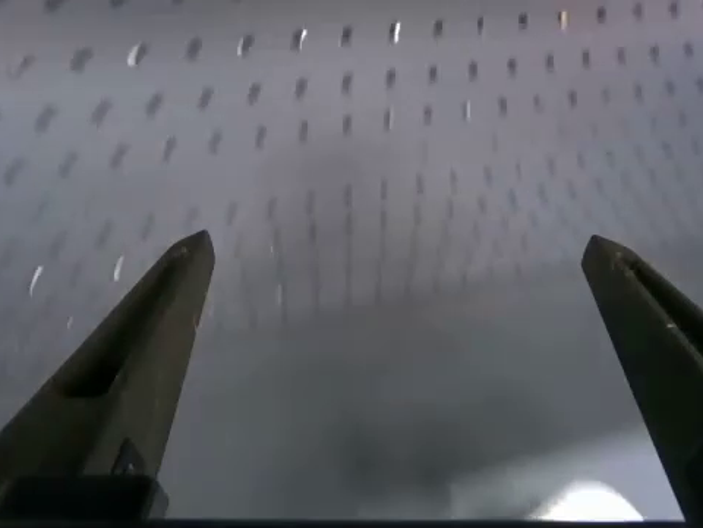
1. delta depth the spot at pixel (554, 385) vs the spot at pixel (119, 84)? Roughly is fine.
~4 inches
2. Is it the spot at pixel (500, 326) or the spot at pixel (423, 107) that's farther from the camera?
the spot at pixel (500, 326)
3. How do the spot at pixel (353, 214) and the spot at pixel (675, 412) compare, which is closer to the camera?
the spot at pixel (675, 412)
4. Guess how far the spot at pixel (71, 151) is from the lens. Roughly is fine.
~10 inches
